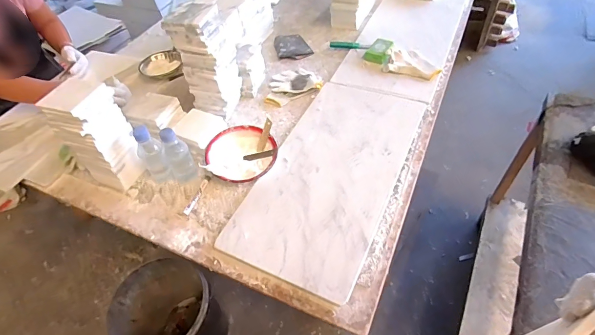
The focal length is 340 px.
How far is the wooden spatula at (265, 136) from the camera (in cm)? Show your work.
Endpoints: (270, 118), (259, 152)
True span ≈ 9.2 cm
Span in pixels = sqrt((270 - 259)^2 + (152 - 118)^2) = 36 px
Distance = focal length * true span / span in pixels = 340 * 9.2 / 36 = 86.9 cm
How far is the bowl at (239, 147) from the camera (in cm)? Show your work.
Endpoints: (204, 155), (276, 155)
True span ≈ 18.0 cm
Span in pixels = 276 - 204 = 72 px
Distance = focal length * true span / span in pixels = 340 * 18.0 / 72 = 85.0 cm
